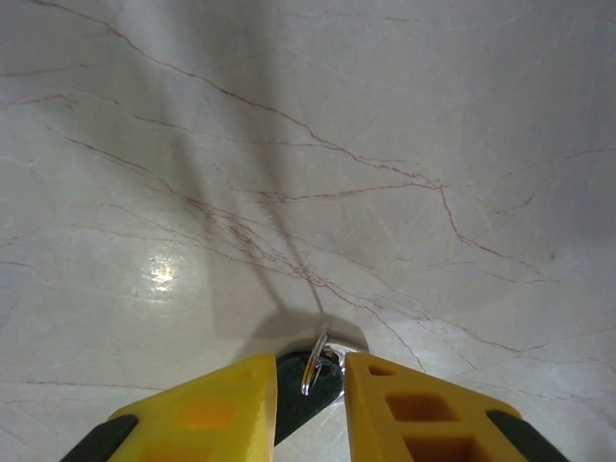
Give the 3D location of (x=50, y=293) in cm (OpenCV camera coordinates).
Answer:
(-6.3, 1.5, 9.3)

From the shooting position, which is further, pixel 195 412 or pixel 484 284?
pixel 484 284

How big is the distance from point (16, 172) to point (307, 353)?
0.082 m

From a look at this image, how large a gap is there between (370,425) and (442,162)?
0.059 m

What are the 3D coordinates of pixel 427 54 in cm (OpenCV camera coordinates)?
(2.6, -3.7, 7.8)

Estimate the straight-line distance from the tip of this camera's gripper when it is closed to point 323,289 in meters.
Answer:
0.022

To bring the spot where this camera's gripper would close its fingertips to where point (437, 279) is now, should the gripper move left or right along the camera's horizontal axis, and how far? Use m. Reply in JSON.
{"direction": "right", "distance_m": 0.034}

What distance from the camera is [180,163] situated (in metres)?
0.083

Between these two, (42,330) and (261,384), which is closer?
(261,384)

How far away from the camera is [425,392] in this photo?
0.071 metres

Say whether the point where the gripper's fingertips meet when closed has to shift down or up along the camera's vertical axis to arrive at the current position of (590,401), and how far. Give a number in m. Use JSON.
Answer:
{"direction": "down", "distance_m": 0.022}

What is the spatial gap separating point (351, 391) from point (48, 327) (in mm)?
79

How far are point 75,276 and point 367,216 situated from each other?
7.3 cm

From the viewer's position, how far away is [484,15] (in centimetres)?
7.6

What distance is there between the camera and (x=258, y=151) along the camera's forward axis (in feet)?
0.272

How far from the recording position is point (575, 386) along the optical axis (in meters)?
0.123

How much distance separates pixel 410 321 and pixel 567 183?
0.053 metres

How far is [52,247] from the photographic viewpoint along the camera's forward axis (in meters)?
0.088

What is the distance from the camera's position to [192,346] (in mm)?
103

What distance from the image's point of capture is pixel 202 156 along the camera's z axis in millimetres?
83

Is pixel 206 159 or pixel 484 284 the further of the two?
pixel 484 284

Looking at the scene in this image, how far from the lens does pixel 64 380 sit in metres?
0.104

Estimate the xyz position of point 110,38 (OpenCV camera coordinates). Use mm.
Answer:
(-37, -37, 72)

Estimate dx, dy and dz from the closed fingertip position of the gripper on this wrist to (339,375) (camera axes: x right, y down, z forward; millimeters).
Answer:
(9, 6, 14)

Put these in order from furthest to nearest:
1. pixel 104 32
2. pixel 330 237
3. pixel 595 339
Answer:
pixel 595 339, pixel 330 237, pixel 104 32

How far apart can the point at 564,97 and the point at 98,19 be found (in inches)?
3.89

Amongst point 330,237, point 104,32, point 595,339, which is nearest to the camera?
point 104,32
